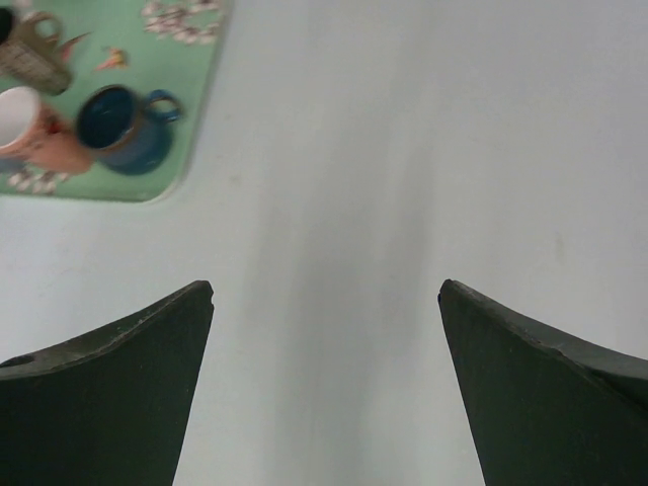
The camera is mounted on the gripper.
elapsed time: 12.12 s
1. Identify whichever of the point at (444, 214) and the blue mug at (119, 124) lies farther from the camera. Answer in JSON.
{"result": "blue mug at (119, 124)"}
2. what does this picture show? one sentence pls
An open dark gripper is over a white surface, with a green patterned tray of mugs at the top left.
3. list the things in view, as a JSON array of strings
["green patterned tray", "blue mug", "orange-pink mug with white inside", "brownish mug", "white surface", "two dark gripper fingers"]
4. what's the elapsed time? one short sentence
The elapsed time is 12.12 s.
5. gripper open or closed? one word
Open
